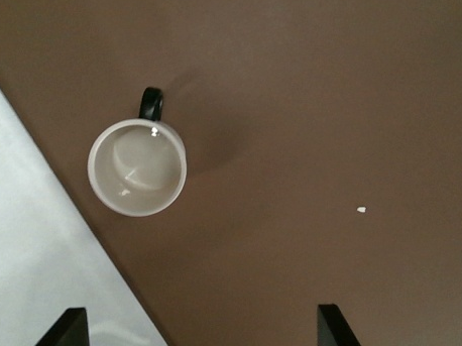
TCP correction for the cup at (138, 155) = 9.4 cm to the left, 4.2 cm up.
fingertips to the cup at (138, 155) along approach axis = 30.7 cm.
